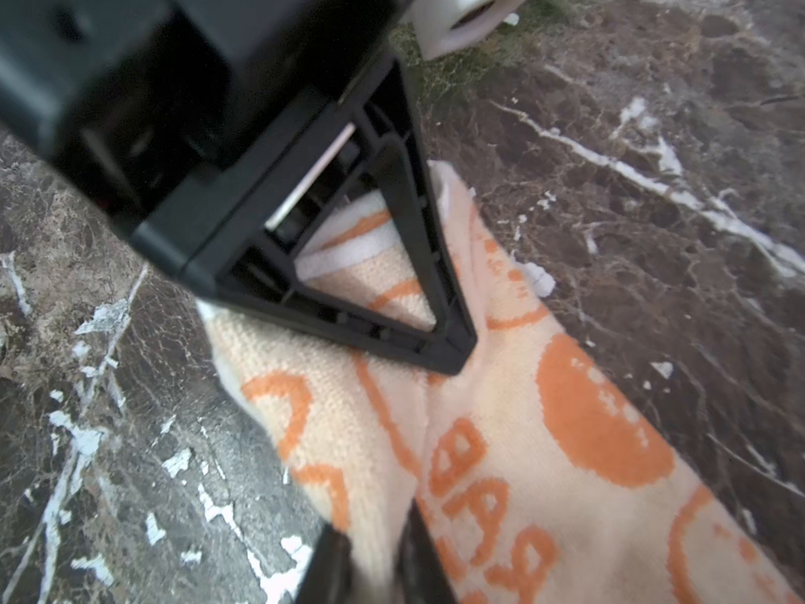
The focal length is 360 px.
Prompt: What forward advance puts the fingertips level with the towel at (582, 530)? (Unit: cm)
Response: 0.9 centimetres

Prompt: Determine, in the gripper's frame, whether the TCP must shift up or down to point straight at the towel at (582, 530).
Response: down

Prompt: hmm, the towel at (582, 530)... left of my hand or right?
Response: right

